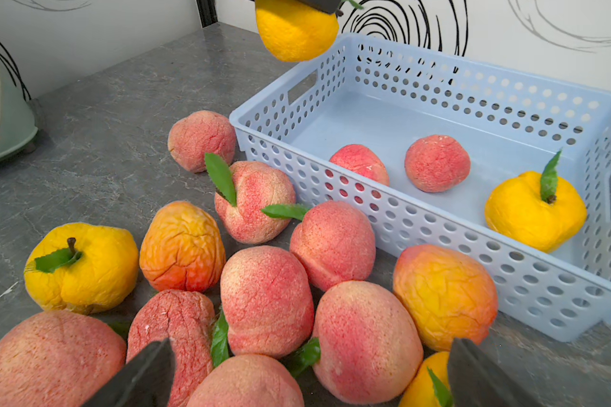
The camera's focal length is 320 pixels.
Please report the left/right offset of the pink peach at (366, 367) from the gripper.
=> 3.0 cm right, more or less.
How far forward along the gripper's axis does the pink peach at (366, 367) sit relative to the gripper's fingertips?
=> 5.2 cm forward.
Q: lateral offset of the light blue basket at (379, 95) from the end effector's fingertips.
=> Roughly 9.9 cm right for the light blue basket at (379, 95).
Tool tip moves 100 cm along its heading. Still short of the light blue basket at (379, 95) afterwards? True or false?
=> false
